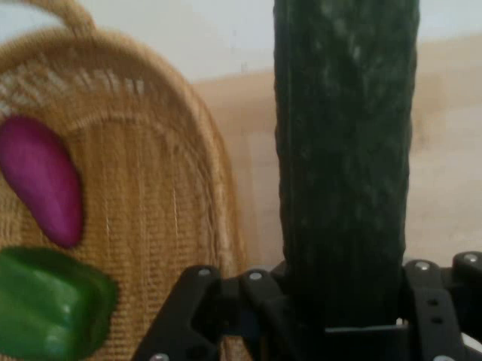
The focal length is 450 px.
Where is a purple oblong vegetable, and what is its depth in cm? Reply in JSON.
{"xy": [41, 181], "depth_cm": 31.8}
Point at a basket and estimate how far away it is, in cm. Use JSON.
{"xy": [173, 226], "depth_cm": 31.9}
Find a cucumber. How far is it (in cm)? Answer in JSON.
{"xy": [344, 151], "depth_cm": 11.3}
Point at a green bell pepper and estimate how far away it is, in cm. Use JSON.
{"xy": [50, 304], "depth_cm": 28.2}
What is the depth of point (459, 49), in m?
0.27
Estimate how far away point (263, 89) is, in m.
0.31
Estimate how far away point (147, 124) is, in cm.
33.5
